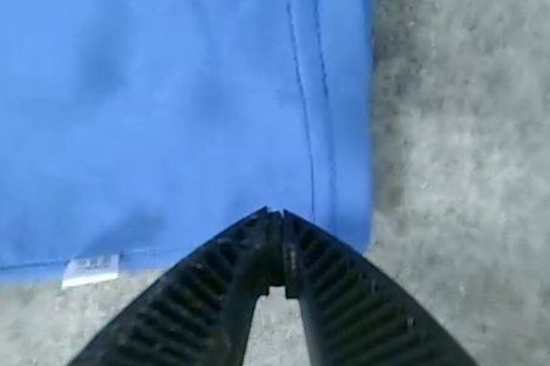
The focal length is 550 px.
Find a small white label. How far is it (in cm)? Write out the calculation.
Pixel: (92, 270)
Endpoints: (62, 275), (119, 264)
Size in the image = sqrt((119 - 62)^2 + (275 - 264)^2) = 58 px
True size: about 1.9 cm
Depth = focal length * true size / size in the image = 550 * 1.9 / 58 = 18.0 cm
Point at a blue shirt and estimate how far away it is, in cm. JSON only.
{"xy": [132, 53], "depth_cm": 14.9}
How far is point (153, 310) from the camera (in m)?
0.098
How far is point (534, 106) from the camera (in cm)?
15.5
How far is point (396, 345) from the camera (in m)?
0.091
